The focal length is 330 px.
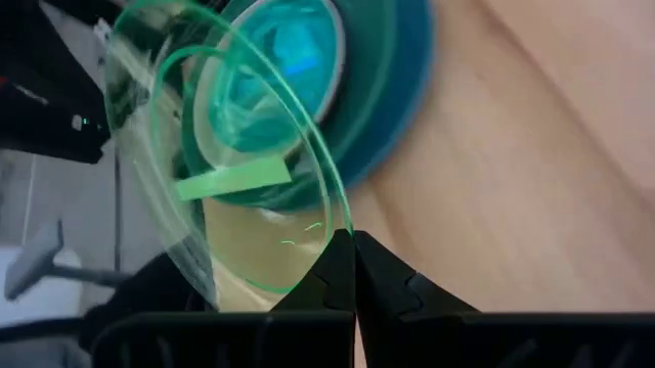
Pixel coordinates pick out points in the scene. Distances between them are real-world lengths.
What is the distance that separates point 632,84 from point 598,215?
76mm

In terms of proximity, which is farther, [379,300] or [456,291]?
[456,291]

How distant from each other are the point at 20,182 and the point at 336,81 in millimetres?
2846

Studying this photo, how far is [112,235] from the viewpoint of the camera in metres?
1.61

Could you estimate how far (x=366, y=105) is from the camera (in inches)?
9.13

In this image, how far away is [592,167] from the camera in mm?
183

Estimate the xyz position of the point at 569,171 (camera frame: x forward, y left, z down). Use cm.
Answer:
(18.9, -14.0, -0.8)

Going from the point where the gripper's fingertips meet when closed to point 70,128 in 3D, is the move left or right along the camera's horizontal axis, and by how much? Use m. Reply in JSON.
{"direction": "left", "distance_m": 0.179}

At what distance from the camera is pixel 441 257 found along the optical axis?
0.713ft

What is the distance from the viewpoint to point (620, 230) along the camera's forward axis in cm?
17.0

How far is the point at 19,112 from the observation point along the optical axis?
0.663 ft

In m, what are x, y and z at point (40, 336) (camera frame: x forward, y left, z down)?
(0.737, 0.643, 0.339)

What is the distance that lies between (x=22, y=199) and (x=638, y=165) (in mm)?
2943

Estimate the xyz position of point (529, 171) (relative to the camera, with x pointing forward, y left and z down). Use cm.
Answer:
(20.0, -12.3, -0.9)

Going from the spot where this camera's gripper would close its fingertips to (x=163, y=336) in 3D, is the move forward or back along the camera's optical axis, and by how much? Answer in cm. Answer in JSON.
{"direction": "back", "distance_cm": 7.4}

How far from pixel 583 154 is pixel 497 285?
0.09 m

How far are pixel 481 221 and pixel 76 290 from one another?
1147 mm

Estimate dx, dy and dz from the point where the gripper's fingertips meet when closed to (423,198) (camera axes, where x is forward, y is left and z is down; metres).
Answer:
(0.124, -0.057, -0.009)

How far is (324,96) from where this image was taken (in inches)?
10.18

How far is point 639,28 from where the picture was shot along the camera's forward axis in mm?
186

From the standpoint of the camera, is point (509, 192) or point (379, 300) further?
point (509, 192)

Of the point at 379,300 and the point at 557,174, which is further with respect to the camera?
the point at 557,174

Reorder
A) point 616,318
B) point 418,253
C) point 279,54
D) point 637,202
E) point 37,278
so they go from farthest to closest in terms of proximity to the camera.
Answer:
1. point 37,278
2. point 279,54
3. point 418,253
4. point 637,202
5. point 616,318

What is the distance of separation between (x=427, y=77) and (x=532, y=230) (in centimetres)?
13.2

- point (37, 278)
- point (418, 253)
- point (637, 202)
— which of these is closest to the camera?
point (637, 202)

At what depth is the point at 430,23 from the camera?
24.2 cm

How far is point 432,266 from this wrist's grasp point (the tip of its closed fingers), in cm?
13.0
